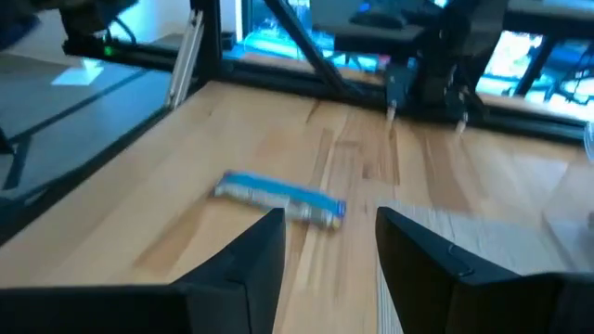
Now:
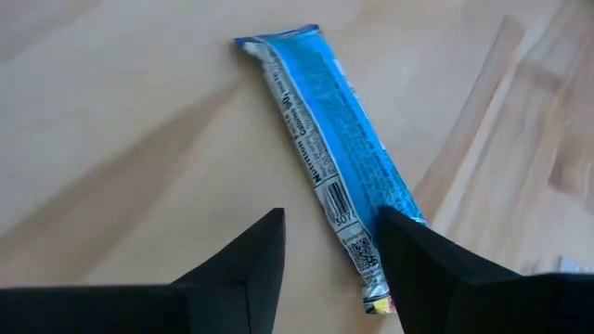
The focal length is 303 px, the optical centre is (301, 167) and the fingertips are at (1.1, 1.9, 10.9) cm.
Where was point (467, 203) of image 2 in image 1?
[329, 192]
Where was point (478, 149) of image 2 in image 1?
[327, 174]
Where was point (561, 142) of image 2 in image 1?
[363, 163]
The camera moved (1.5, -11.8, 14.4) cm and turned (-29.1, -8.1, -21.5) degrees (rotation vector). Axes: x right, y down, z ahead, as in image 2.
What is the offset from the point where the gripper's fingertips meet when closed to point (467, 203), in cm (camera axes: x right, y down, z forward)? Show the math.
Same point in image 1: (329, 192)
Lens distortion: small
Corrected for the turn = (329, 192) rotated by (29.1, 8.1, 21.5) degrees = (396, 51)
Parallax in y = 51 − 203 = -152 px
Pixels from centre = 51 − 167 = -116 px
Depth = (focal length × move down − pixels from centre × move ahead) / parallax = (303 × (-11.8) − (-116) × 14.4) / (-152) = (-3575.4 − (-1670.4)) / (-152) = -1905 / (-152) = 12.5 cm
Right of the camera = (x − centre x) × depth / focal length = (467 − 301) × 12.5 / 303 = 6.8 cm
Down from the camera = (y − centre y) × depth / focal length = (203 − 167) × 12.5 / 303 = 1.5 cm
Offset = (right, down, depth) − fingertips = (6.8, 1.5, 12.5) − (1.1, 1.9, 10.9) = (5.7, -0.4, 1.6) cm
If I closed now, would that point be between the fingertips? no
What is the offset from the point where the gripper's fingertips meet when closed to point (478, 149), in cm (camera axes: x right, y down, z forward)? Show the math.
Same point in image 1: (327, 174)
Lens distortion: small
Corrected for the turn = (327, 174) rotated by (29.1, 8.1, 21.5) degrees = (403, 30)
Parallax in y = 30 − 149 = -119 px
Pixels from centre = 30 − 167 = -137 px
Depth = (focal length × move down − pixels from centre × move ahead) / parallax = (303 × (-11.8) − (-137) × 14.4) / (-119) = (-3575.4 − (-1972.8)) / (-119) = -1602.6 / (-119) = 13.5 cm
Right of the camera = (x − centre x) × depth / focal length = (478 − 301) × 13.5 / 303 = 7.9 cm
Down from the camera = (y − centre y) × depth / focal length = (149 − 167) × 13.5 / 303 = -0.8 cm
Offset = (right, down, depth) − fingertips = (7.9, -0.8, 13.5) − (1.1, 1.9, 10.9) = (6.8, -2.7, 2.6) cm
If I closed now, would that point be between the fingertips? no
